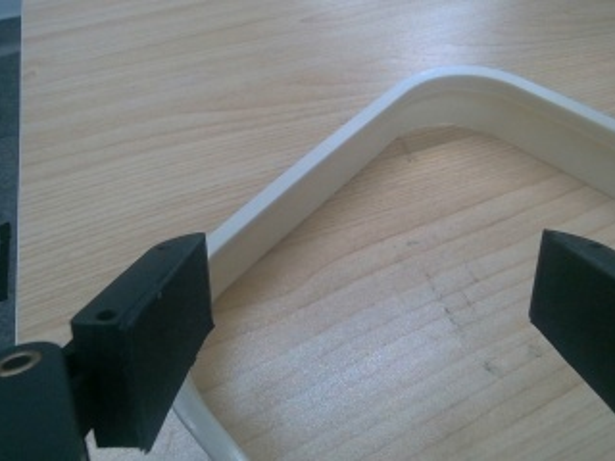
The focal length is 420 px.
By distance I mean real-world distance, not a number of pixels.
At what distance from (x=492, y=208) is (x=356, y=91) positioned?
3.68 inches

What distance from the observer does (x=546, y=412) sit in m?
0.128

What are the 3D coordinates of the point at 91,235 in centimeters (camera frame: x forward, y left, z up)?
(17.5, 8.8, -0.2)

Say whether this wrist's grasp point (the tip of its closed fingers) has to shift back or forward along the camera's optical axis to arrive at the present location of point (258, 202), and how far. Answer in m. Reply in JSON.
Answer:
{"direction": "forward", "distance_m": 0.025}

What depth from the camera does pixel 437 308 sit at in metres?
0.149

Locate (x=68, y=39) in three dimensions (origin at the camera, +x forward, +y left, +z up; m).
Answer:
(0.252, 0.141, 0.113)

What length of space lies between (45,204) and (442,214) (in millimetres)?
170

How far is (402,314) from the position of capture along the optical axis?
0.488ft

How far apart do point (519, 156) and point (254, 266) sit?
12.9 centimetres

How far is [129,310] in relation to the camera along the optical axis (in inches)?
2.61

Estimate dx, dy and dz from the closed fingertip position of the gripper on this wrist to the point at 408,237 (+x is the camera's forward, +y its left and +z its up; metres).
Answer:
(0.053, -0.025, 0.005)

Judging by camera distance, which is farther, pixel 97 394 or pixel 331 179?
pixel 331 179

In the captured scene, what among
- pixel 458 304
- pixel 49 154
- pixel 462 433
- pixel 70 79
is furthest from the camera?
pixel 70 79

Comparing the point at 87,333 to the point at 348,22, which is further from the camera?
the point at 348,22

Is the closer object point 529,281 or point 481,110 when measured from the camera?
point 529,281

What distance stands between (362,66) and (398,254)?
119 mm

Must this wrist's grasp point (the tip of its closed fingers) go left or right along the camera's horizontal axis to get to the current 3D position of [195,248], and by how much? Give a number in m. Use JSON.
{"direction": "left", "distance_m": 0.038}

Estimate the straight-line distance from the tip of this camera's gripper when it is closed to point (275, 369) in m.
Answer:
0.055

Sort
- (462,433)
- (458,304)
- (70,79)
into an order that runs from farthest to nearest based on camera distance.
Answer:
(70,79) > (458,304) > (462,433)

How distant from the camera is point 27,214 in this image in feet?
0.599

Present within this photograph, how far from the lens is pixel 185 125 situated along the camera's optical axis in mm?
208

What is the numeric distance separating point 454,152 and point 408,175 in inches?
1.05

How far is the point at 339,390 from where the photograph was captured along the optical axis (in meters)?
0.136

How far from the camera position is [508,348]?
0.140 meters

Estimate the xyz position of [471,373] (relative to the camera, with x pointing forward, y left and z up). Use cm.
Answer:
(13.6, -5.5, -4.8)

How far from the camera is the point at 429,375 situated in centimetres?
13.7

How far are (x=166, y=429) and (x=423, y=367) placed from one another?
0.276ft
